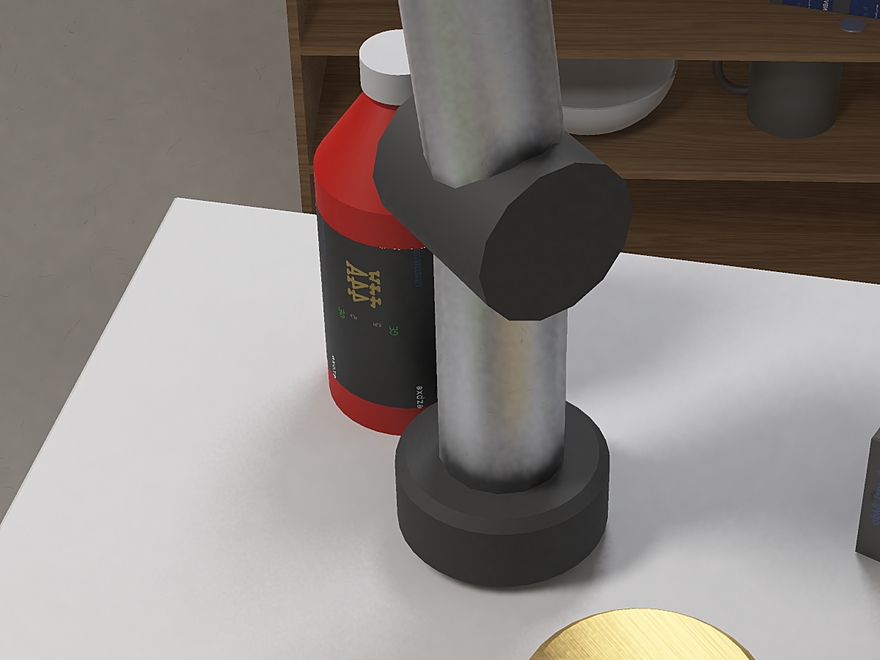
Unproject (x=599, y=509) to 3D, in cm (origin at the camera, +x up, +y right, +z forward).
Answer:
(-6.6, 5.8, 80.5)

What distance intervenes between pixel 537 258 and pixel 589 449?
0.396 feet

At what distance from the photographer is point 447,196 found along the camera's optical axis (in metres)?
0.711

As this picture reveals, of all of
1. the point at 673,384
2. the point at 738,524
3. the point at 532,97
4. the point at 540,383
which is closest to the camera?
the point at 532,97

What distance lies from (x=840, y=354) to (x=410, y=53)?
29.3 centimetres

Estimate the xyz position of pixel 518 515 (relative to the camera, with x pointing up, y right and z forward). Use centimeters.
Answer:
(-6.6, 2.8, 78.5)

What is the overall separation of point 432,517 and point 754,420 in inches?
6.07

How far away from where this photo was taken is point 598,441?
81.4 centimetres

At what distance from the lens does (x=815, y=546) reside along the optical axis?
81.9cm

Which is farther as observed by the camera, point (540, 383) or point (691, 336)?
point (691, 336)

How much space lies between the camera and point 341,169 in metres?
0.807

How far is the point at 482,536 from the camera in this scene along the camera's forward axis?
78.6 cm

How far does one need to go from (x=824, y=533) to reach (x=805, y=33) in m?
1.251

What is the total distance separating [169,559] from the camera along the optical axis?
32.33 inches

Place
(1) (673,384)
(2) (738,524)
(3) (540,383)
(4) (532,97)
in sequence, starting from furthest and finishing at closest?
(1) (673,384), (2) (738,524), (3) (540,383), (4) (532,97)

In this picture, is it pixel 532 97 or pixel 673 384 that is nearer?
pixel 532 97

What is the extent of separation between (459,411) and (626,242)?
145.6cm

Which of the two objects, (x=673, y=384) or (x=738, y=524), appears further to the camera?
(x=673, y=384)

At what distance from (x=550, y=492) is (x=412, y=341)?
0.086m

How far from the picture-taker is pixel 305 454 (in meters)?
0.863

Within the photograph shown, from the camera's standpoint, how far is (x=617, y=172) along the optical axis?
2.084 meters

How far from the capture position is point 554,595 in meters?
0.803

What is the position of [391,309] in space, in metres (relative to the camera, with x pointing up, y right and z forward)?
(0.008, -0.018, 0.828)
